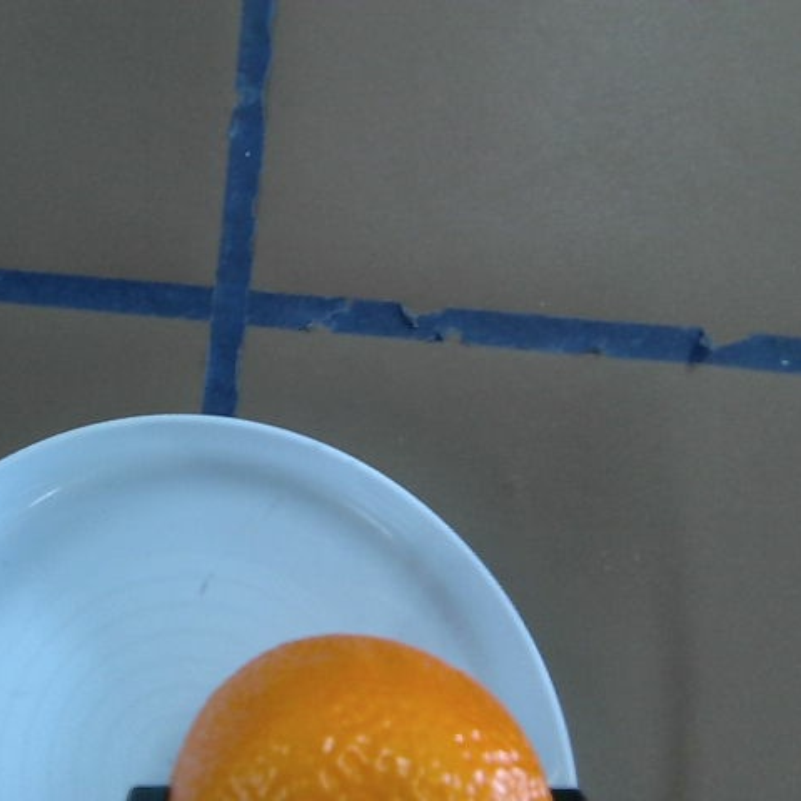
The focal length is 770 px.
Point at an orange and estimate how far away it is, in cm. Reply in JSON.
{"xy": [339, 716], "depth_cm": 13.8}
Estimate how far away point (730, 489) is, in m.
0.200
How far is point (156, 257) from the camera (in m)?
0.215
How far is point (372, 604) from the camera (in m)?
0.196
